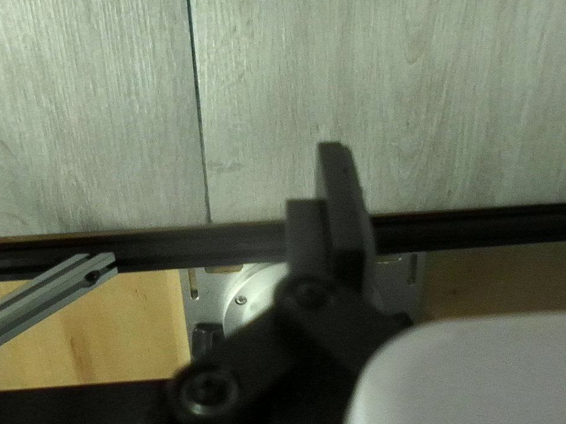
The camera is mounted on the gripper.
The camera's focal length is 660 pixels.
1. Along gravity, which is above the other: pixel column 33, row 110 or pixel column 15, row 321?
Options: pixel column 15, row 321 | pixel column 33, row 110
pixel column 15, row 321
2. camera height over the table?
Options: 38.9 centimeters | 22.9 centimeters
38.9 centimeters
